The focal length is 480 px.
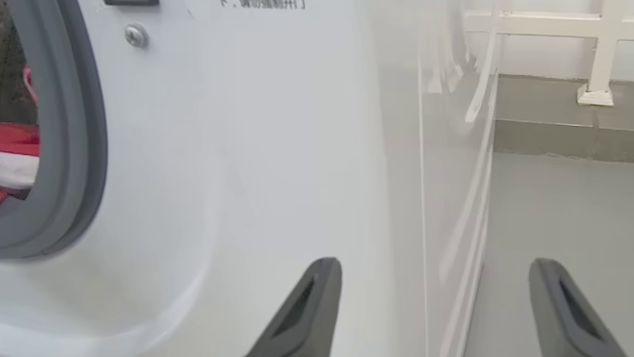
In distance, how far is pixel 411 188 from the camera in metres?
0.208

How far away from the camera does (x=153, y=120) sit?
0.233 meters

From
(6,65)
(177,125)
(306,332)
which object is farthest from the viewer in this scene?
(6,65)

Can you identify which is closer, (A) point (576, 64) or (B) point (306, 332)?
(B) point (306, 332)

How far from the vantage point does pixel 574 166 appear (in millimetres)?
945

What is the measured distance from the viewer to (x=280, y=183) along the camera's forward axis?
7.76 inches

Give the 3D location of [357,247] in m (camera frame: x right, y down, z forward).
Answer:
(0.017, 0.029, 0.198)

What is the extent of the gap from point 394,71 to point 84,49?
0.139 meters

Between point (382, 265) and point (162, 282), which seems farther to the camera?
point (162, 282)

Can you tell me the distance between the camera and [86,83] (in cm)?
24.1

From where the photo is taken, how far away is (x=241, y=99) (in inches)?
7.22

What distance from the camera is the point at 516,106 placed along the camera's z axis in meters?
1.048

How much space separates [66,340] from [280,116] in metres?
0.296

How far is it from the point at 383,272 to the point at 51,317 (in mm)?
286

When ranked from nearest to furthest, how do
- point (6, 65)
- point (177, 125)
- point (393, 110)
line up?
point (393, 110) < point (177, 125) < point (6, 65)

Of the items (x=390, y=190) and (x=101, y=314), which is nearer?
(x=390, y=190)

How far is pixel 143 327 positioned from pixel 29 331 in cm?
12.9

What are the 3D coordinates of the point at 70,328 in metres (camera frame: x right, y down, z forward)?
(-0.176, 0.109, 0.373)

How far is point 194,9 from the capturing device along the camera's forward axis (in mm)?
171

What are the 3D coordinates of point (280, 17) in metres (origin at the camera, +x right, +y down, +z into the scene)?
(-0.010, -0.050, 0.161)

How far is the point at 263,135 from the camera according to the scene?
188 mm

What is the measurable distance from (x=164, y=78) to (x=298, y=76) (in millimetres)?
74

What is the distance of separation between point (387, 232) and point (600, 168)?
3.043ft
